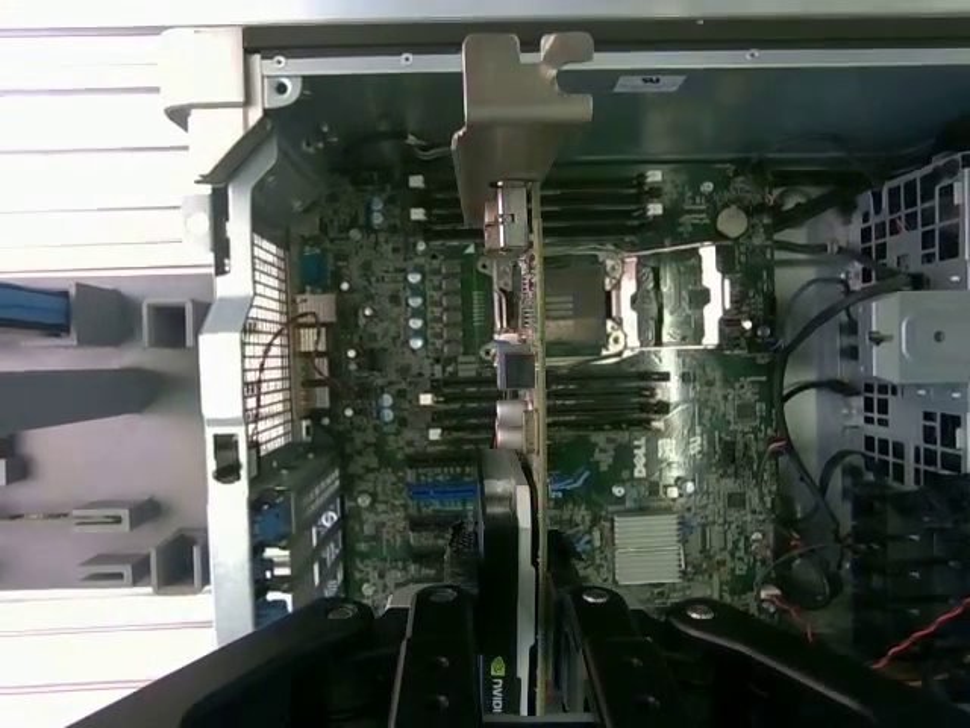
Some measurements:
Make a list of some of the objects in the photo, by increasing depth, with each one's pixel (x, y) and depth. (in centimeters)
black cable: [834, 310]; 33.2 cm
black cable: [352, 152]; 34.4 cm
black cable: [841, 144]; 35.7 cm
black cable: [837, 460]; 37.4 cm
black cable: [881, 270]; 37.6 cm
green motherboard: [660, 299]; 38.7 cm
black cable: [805, 599]; 38.9 cm
black cable: [844, 389]; 39.6 cm
black cable: [799, 214]; 39.9 cm

